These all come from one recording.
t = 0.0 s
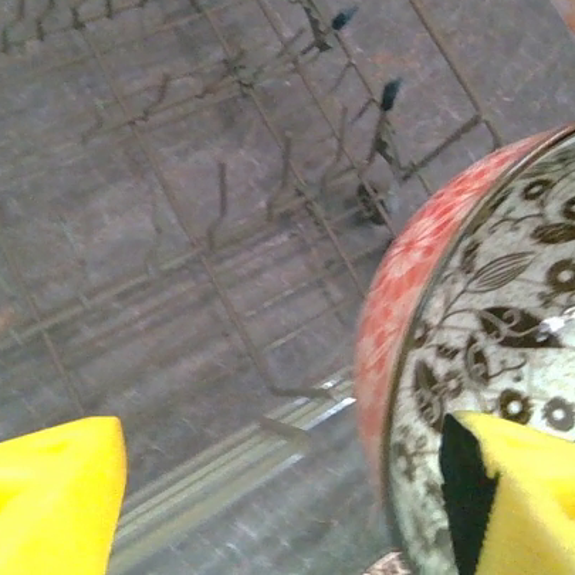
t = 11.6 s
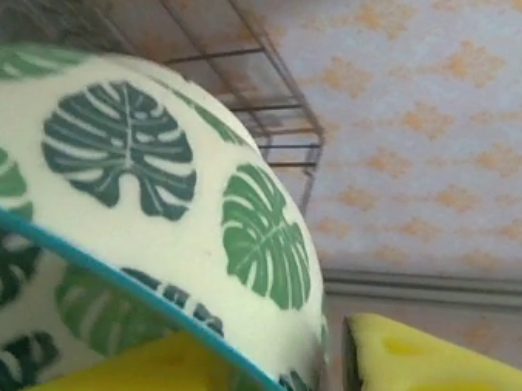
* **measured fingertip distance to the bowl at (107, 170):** 4 centimeters.
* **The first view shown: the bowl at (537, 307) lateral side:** Right.
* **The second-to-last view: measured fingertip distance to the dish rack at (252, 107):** 38 centimeters.
